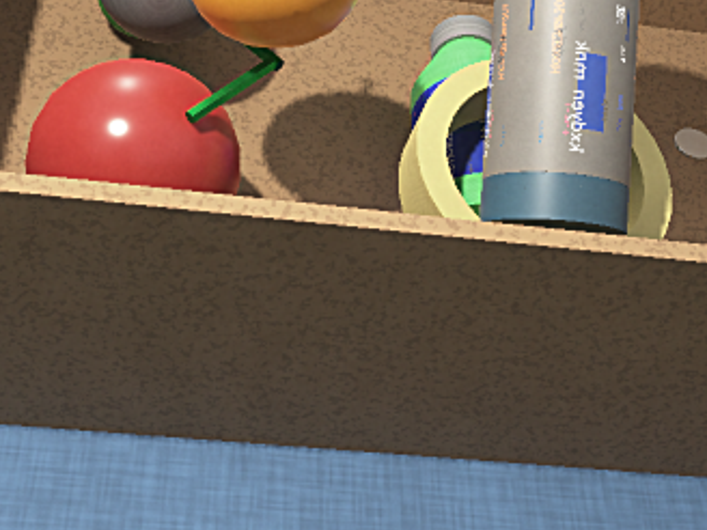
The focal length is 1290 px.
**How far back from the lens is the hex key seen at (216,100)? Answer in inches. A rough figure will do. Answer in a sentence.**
The hex key seen at (216,100) appears at a camera distance of 17 inches.

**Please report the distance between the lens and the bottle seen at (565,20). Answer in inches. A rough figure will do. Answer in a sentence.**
Measured from the camera, the bottle seen at (565,20) is 16 inches away.

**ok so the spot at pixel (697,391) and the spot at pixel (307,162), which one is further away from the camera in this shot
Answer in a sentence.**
Given the spot at pixel (697,391) and the spot at pixel (307,162), the farther one from the lens is the spot at pixel (307,162).

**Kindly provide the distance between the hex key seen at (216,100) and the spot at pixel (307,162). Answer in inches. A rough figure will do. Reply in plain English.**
Straight-line distance, the hex key seen at (216,100) to the spot at pixel (307,162): 4 inches.

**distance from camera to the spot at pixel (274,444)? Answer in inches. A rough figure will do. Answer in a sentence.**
Relative to the camera, the spot at pixel (274,444) sits at a depth of 18 inches.

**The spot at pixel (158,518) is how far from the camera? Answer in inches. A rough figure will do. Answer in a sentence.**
The spot at pixel (158,518) sits 17 inches from the camera.

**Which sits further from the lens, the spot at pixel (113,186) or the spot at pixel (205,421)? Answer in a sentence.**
Given the spot at pixel (205,421) and the spot at pixel (113,186), the farther one from the lens is the spot at pixel (205,421).

